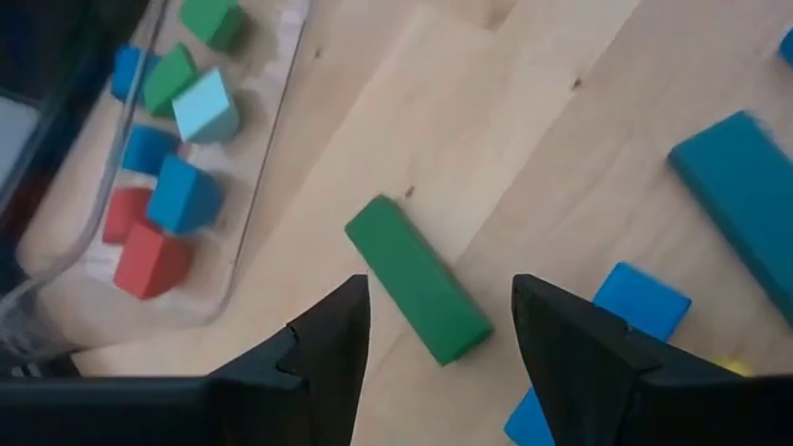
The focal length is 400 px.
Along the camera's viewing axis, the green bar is 170 millimeters out.
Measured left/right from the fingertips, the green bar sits 4 millimeters left.
